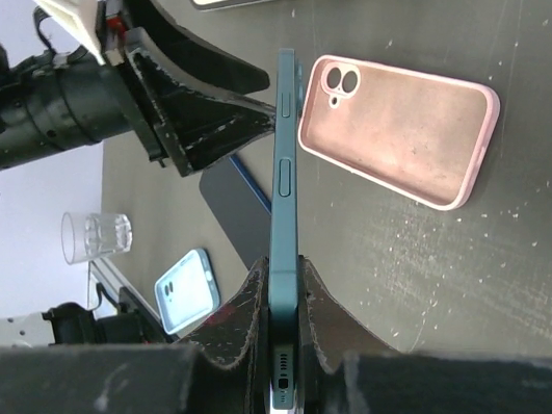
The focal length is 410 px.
What's the length of the vector from the point at (x=240, y=103) to the point at (x=50, y=73)?
Options: 24.8 cm | 105.1 cm | 51.0 cm | 12.0 cm
12.0 cm

Is it the case that the point at (x=106, y=308) is closer to the camera than the point at (x=50, y=73)?
Options: Yes | No
No

How far away from the viewer does the point at (x=418, y=273) sit?
Options: 71.5 cm | 117.3 cm | 43.6 cm | 26.6 cm
26.6 cm

What's the camera's distance to the point at (x=122, y=95)?
Options: 17.7 cm | 35.6 cm | 25.2 cm
25.2 cm

Find the depth of the point at (x=255, y=329).
Options: 13.5 cm | 5.5 cm | 21.2 cm | 8.6 cm
8.6 cm

If I'm looking through this camera, how far away is the point at (x=53, y=99)?
Options: 26.0 cm | 7.4 cm | 13.9 cm | 48.8 cm
26.0 cm

